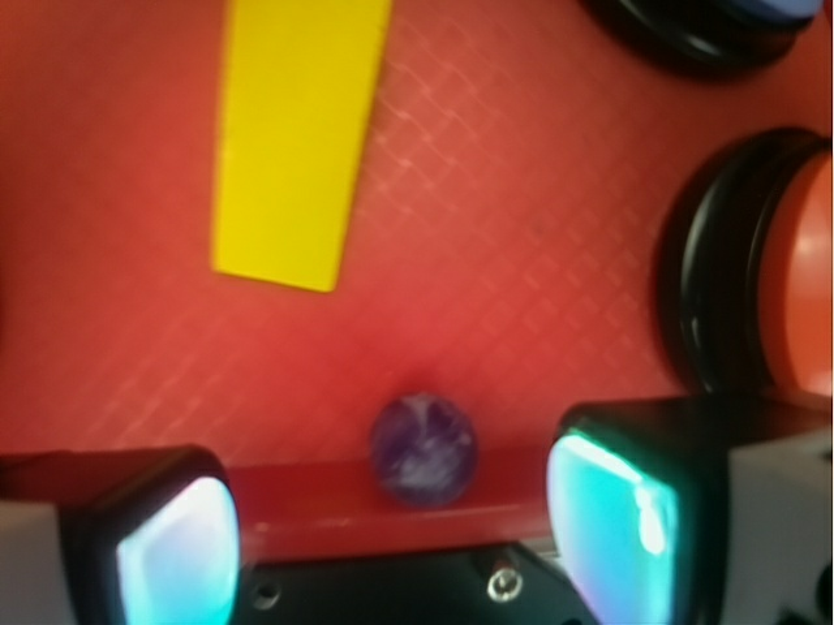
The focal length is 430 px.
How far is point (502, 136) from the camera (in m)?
0.11
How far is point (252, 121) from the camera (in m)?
0.09
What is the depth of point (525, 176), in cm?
10.8
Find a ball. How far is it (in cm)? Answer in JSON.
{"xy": [424, 443], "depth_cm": 9.1}
